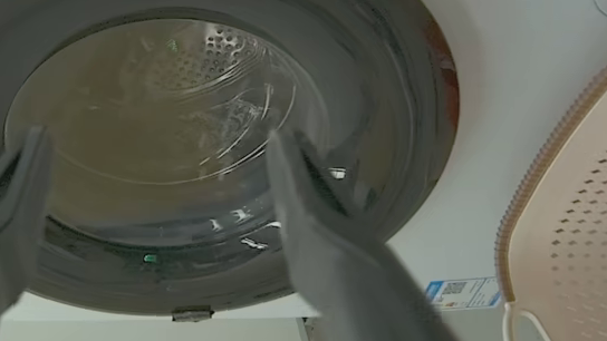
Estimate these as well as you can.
Input: How far into the scene is point [521, 61], counting from the camera? A rough figure will do.
Output: Approx. 548 millimeters
Input: Quick check: how far is point [15, 99] from point [256, 190]? A rough figure will do.
Output: Approx. 299 millimeters
Input: Compare point [535, 242] with point [15, 99]: which one is closer to the camera?
Output: Point [15, 99]
Input: From where this photo was taken, how far away is point [256, 190]? A rough figure will do.
Output: Approx. 645 millimeters
Input: Would you say point [215, 262] sits under 800 millimeters away from the camera? True or false?
Output: True
Input: Can you see whether point [568, 215] or point [134, 119] is farther from the camera?
Output: Point [568, 215]
Input: Taking depth into account, what's the distance between point [521, 61] and point [134, 119]? A rough figure will do.
Output: Approx. 356 millimeters
Input: Tell me the distance between point [535, 242] and point [215, 262]. A rough figure will do.
Output: Approx. 322 millimeters
